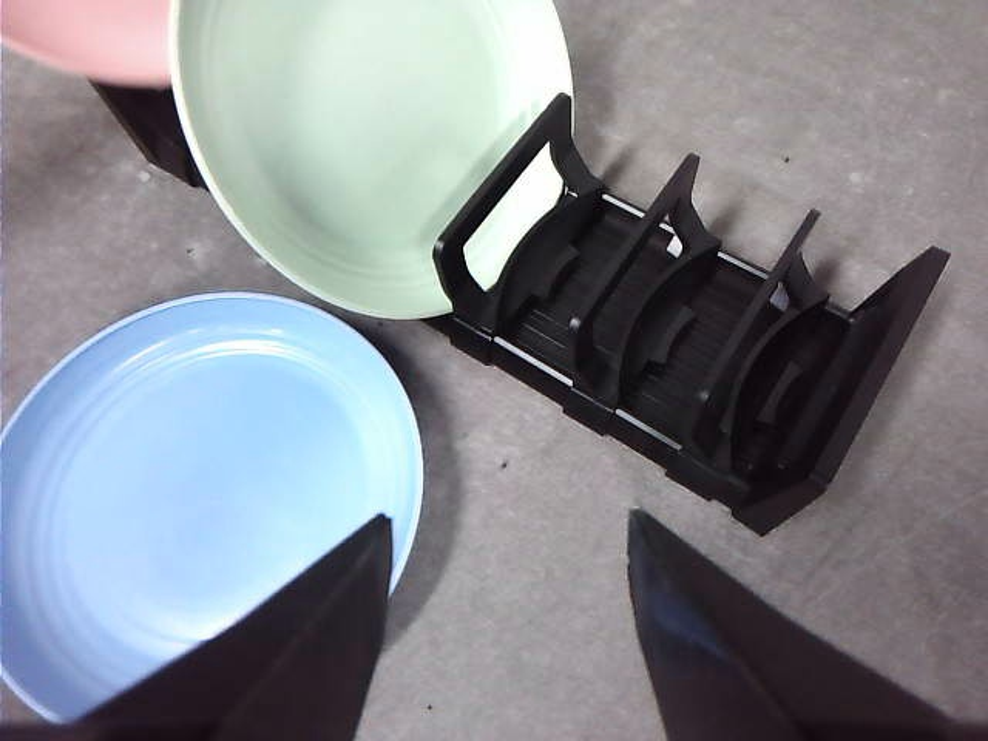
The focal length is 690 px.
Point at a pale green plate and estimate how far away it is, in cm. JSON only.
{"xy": [345, 122], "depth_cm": 31.6}
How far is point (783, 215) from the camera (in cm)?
38.2
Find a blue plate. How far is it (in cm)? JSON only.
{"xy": [224, 433], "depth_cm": 34.1}
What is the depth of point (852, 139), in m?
0.40
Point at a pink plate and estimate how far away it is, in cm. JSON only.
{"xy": [101, 39], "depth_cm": 33.7}
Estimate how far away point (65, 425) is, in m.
0.34
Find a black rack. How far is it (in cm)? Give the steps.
Pixel: (721, 366)
Opposite edges: (475, 192), (871, 402)
Size in the image = sqrt((871 - 475)**2 + (402 - 192)**2) = 448 px
Actual size ~ 17.8 cm
Depth = focal length * actual size / size in the image = 690 * 17.8 / 448 = 27.4 cm
